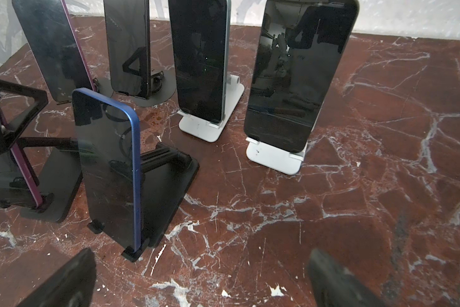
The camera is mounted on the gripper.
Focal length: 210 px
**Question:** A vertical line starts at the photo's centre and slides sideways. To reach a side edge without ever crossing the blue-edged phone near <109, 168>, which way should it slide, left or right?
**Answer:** right

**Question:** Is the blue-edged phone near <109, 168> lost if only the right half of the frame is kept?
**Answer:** yes

